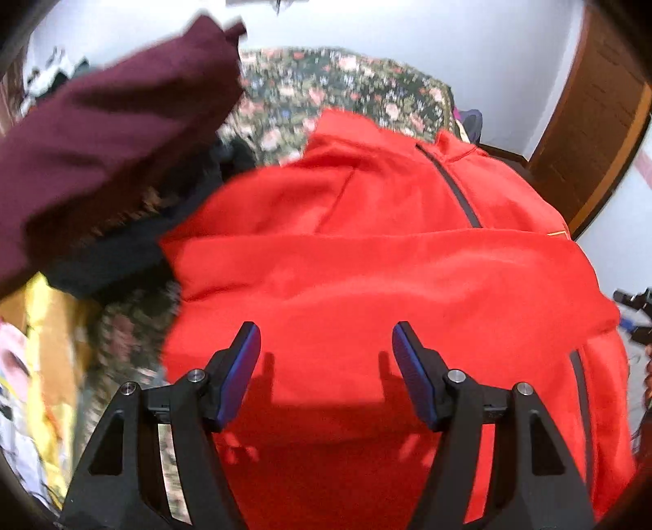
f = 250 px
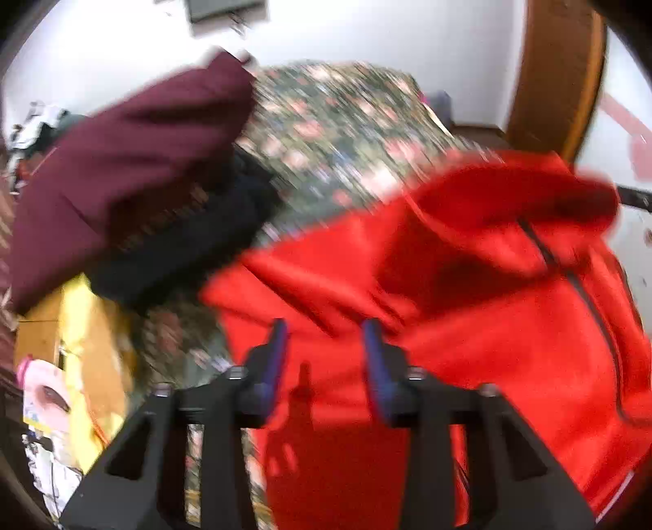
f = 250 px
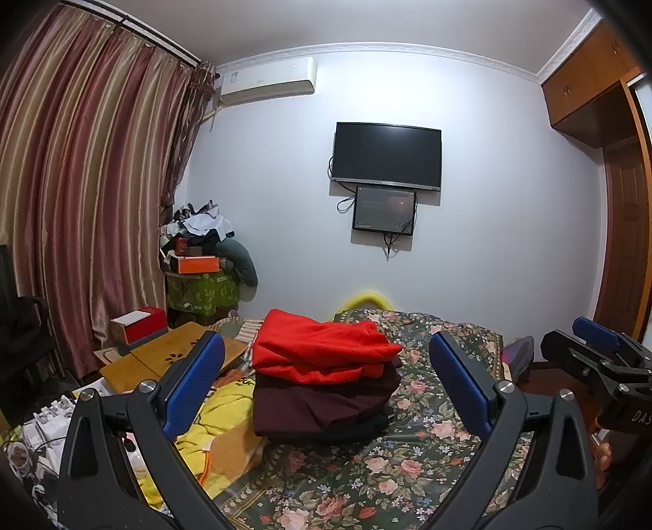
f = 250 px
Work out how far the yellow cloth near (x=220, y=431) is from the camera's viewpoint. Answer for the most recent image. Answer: 0.399 metres
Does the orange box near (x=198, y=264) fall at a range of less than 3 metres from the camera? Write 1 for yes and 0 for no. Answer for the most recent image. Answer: 1
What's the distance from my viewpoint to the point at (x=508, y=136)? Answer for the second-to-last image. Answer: 1.538 metres
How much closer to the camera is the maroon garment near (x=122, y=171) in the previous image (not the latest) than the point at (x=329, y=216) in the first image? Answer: 0.101 metres
